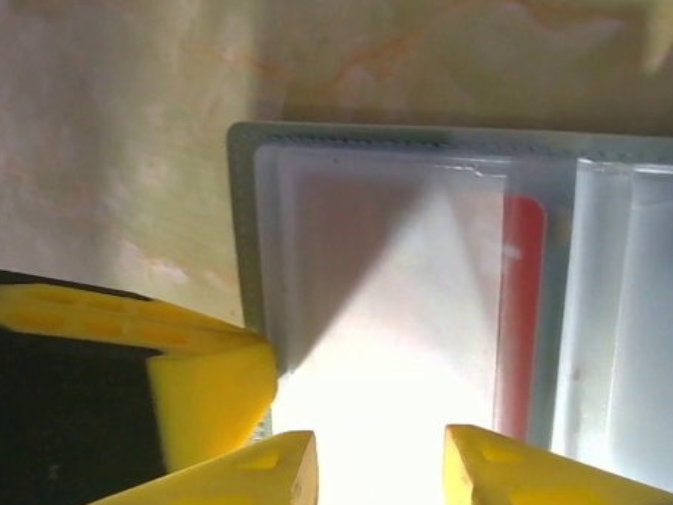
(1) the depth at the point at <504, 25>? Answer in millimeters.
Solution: about 97 mm
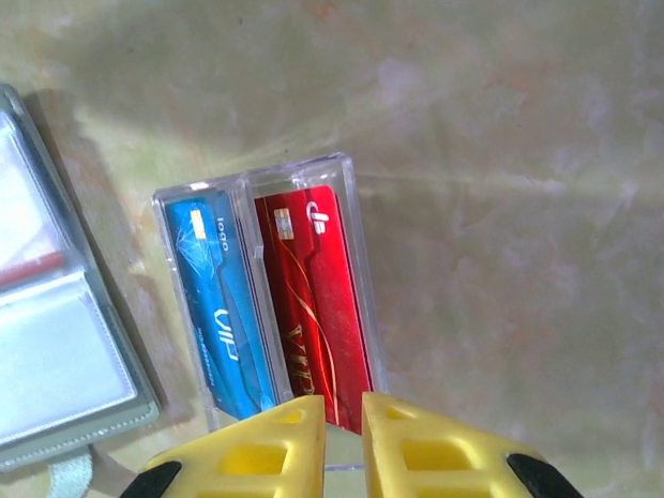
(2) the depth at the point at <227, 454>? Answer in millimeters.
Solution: about 70 mm
